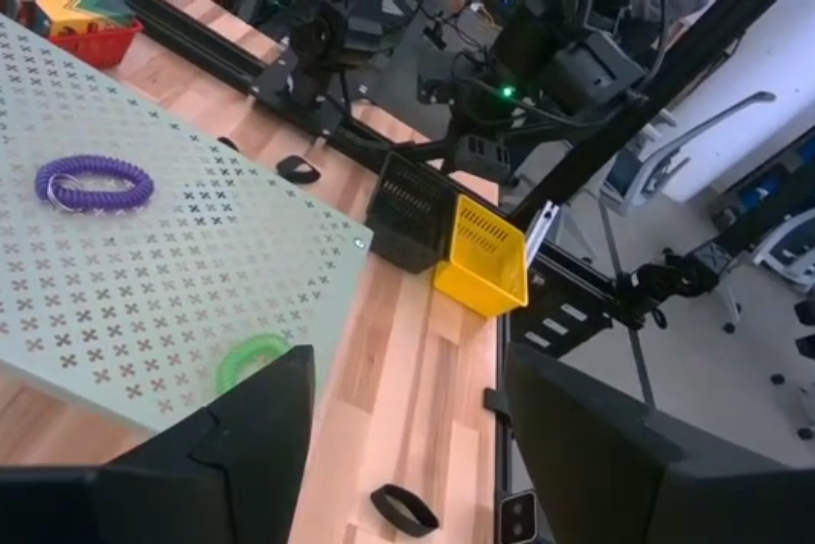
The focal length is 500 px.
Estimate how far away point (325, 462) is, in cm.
40.8
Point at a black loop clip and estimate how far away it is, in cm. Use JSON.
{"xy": [416, 524], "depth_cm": 39.8}
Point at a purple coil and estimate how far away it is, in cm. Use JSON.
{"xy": [70, 166], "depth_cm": 28.2}
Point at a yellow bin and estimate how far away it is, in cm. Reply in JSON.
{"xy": [463, 282], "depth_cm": 59.3}
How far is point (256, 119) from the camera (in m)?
0.651
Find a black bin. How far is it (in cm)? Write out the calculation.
Pixel: (413, 200)
Endpoints: (370, 200), (450, 230)
Size in the image = √((450 - 370)² + (230 - 200)²) = 85 px
True size ≈ 11.3 cm
Depth = focal length × true size / size in the image = 500 × 11.3 / 85 = 66.5 cm
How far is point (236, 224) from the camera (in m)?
0.328
